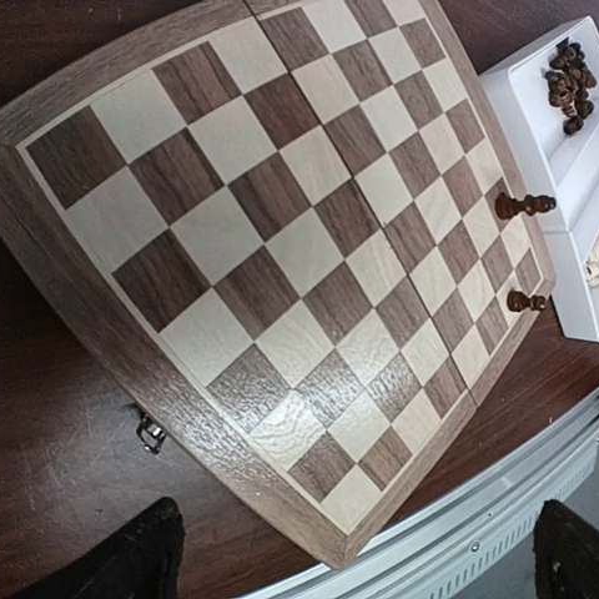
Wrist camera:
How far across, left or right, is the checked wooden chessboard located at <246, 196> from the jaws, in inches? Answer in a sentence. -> The side offset from the fingertips to the checked wooden chessboard located at <246, 196> works out to 1.9 inches left.
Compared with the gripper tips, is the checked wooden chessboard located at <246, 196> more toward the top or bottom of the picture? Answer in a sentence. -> The checked wooden chessboard located at <246, 196> is nearer the top of the picture than the gripper tips.
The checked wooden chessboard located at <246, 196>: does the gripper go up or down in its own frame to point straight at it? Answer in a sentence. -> In the gripper frame, pointing straight at the checked wooden chessboard located at <246, 196> requires the gripper to move up.
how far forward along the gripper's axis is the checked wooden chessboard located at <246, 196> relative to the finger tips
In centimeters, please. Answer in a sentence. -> The remaining forward travel before the fingers are even with the checked wooden chessboard located at <246, 196> is 11.3 centimeters.
